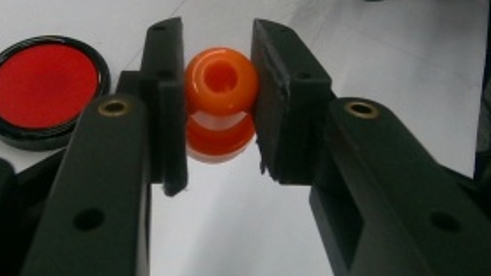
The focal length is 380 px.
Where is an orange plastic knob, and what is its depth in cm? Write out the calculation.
Location: (219, 73)
Edges: (221, 48), (221, 161)
Size in pixels = 161 - 48 = 113 px
Actual size ≈ 3.2 cm
Distance from the camera = focal length * actual size / size in pixels = 380 * 3.2 / 113 = 10.8 cm
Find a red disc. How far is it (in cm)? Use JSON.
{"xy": [46, 80], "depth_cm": 20.6}
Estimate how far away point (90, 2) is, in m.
0.260
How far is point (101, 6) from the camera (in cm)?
25.9
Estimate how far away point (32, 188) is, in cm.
7.3
